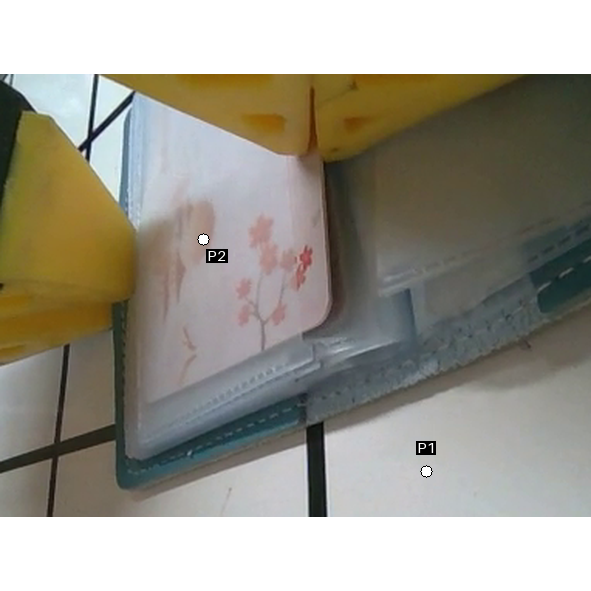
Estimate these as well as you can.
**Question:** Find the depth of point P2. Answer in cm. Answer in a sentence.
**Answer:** The picture puts point P2 at a depth of 12.1 cm.

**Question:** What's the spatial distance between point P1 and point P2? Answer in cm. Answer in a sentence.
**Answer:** The segment joining point P1 and point P2 has a length of 6.5 cm.

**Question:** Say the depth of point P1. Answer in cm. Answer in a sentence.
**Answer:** The estimated depth of point P1 from the camera is 7.8 cm.

